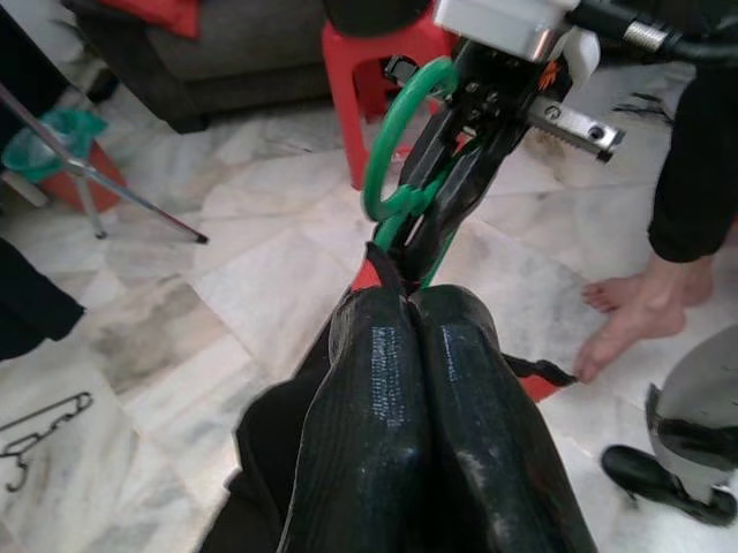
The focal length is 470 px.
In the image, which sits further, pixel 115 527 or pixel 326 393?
pixel 115 527

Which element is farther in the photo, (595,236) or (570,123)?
(595,236)

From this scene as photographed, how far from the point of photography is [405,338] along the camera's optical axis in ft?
0.23

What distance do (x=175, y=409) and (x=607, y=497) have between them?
88.8 centimetres

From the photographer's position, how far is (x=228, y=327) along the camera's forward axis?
3.730 feet

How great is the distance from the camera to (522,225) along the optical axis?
114.3 centimetres

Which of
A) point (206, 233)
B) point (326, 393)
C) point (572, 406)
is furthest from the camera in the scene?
point (206, 233)

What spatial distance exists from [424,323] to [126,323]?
132.8 centimetres

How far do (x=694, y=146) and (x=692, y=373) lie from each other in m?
0.31

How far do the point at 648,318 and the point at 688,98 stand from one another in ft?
1.13

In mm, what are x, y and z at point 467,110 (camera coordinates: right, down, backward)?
(40, -71, -201)

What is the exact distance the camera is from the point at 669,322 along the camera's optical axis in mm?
756

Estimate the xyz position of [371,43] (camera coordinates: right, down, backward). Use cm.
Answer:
(-0.5, -51.3, -102.6)

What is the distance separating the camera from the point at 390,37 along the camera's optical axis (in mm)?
1010

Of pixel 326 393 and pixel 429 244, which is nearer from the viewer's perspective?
pixel 326 393

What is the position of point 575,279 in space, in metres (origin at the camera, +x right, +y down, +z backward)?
(0.447, 0.011, -1.027)

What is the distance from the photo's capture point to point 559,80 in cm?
20.8

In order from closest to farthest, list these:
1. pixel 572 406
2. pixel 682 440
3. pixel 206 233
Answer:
pixel 682 440 < pixel 572 406 < pixel 206 233

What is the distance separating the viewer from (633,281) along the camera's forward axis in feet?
2.98

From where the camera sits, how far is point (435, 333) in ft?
0.24

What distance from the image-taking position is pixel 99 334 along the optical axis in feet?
4.01

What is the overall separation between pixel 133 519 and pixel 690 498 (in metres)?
1.02

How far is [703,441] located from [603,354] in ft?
1.14
